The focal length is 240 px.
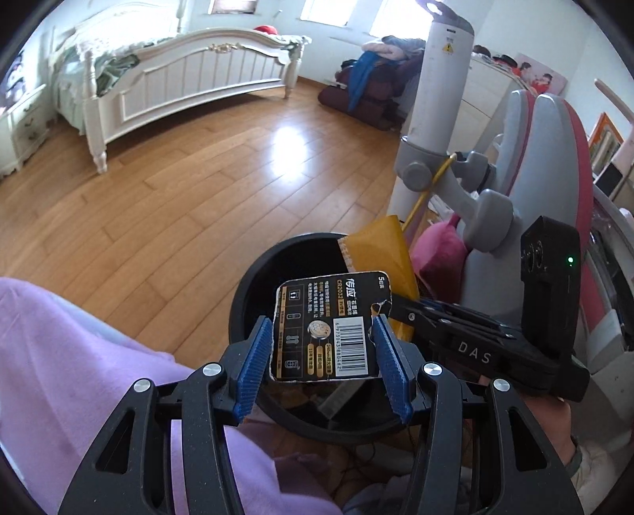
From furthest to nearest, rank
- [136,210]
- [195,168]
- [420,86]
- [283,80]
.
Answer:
[283,80] → [195,168] → [136,210] → [420,86]

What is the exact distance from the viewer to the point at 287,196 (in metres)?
1.063

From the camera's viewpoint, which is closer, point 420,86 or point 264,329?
point 264,329

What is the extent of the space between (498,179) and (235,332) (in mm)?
520

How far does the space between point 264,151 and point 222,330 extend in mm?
1033

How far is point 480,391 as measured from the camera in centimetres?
7.0

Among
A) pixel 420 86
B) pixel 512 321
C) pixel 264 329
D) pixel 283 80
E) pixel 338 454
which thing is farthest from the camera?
pixel 283 80

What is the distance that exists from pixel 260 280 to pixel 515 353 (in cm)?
26.2

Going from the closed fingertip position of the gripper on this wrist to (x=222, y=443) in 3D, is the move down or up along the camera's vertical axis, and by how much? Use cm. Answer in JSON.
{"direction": "down", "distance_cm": 1.7}

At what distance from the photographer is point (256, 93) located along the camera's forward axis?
6.345 ft

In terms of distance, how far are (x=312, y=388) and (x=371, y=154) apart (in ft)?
5.305

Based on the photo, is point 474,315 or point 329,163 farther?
point 329,163

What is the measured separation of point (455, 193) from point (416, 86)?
2570mm

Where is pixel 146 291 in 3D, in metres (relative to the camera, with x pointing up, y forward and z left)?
(-0.084, 0.628, 0.540)

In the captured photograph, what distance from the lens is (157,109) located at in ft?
3.211

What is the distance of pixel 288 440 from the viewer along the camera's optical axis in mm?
506

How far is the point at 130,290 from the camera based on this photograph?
611 mm

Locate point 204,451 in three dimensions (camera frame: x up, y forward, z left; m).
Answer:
(-0.047, 0.043, 0.029)

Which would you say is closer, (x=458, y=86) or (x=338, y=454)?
(x=458, y=86)

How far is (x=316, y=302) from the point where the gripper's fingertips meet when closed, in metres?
0.015

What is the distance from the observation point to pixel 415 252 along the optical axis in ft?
1.712

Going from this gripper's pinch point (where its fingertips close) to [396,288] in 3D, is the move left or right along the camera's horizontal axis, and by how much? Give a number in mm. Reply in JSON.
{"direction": "right", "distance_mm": 59}

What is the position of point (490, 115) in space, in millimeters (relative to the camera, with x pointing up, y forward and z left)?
(1067, 1184, -1231)

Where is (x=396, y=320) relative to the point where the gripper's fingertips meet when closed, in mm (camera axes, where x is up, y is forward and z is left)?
(-7, 45, -59)

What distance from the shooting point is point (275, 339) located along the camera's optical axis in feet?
0.421

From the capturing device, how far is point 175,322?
0.610 m

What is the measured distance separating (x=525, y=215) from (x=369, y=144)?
1709 millimetres
